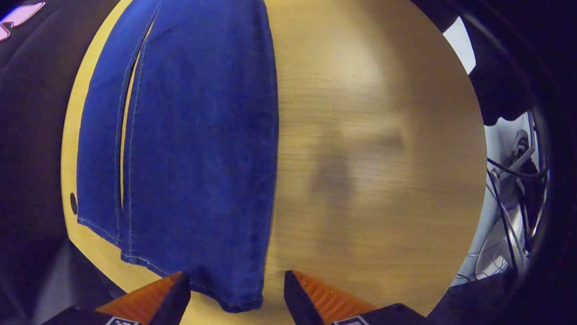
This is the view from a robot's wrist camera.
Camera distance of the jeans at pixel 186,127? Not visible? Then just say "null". roughly 14.6 cm
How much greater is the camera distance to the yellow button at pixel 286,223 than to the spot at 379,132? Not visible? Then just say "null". null
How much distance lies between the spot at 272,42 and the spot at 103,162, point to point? roughly 24.7 cm
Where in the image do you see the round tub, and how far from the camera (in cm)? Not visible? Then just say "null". null
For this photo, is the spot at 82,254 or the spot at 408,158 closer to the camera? the spot at 408,158
